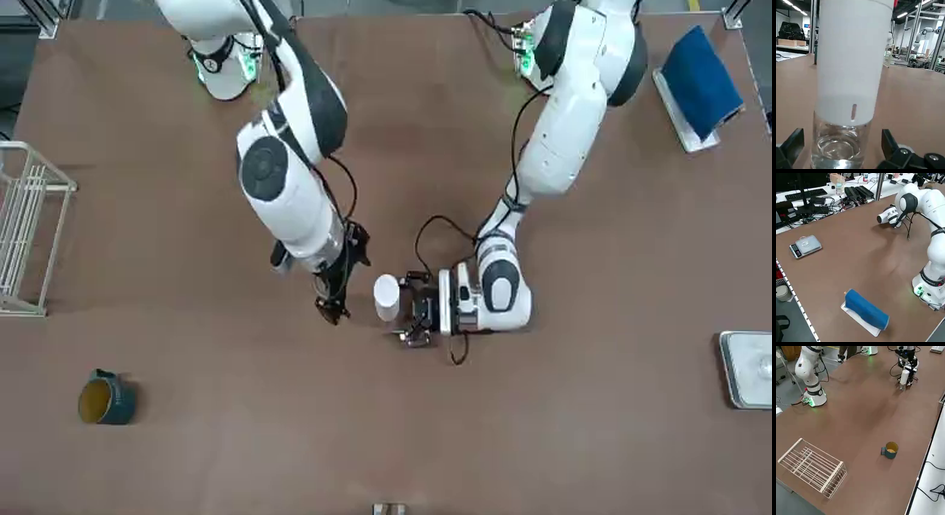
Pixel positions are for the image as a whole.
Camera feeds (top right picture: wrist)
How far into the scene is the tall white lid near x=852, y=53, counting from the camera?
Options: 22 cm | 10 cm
10 cm
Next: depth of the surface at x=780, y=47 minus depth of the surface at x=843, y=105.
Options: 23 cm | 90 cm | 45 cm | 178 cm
178 cm
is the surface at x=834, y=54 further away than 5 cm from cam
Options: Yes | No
Yes
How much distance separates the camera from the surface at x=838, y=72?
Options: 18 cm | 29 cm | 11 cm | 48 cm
11 cm
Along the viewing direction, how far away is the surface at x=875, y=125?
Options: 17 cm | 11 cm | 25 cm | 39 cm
25 cm
